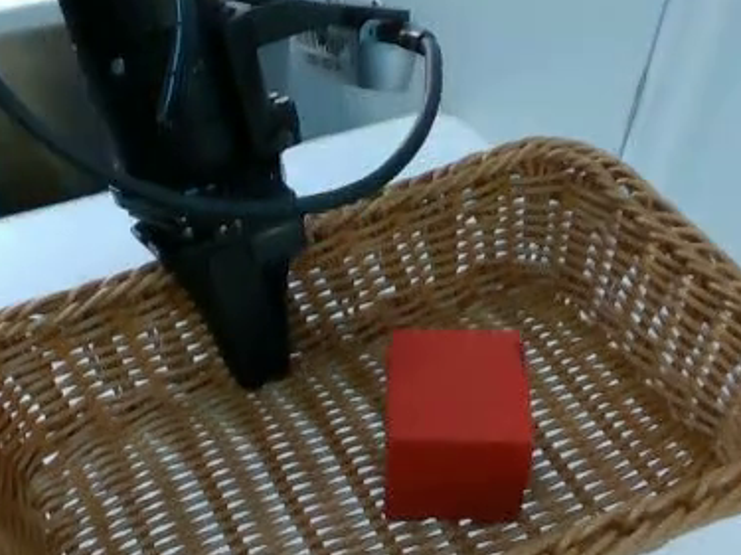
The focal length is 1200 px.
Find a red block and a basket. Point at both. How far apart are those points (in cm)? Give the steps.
Red block: pixel (459, 411), depth ≈ 41.8 cm
Basket: pixel (153, 526), depth ≈ 46.2 cm
Difference in the image plane ≈ 12.2 cm
Depth difference = 46.2 - 41.8 = 4.4 cm
Straight-line distance = sqrt(difference in the image plane^2 + depth difference^2) = sqrt(12.2^2 + 4.4^2) = 13.0 cm
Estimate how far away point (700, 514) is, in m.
0.387
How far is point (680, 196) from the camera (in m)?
0.876
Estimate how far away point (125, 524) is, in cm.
46.3
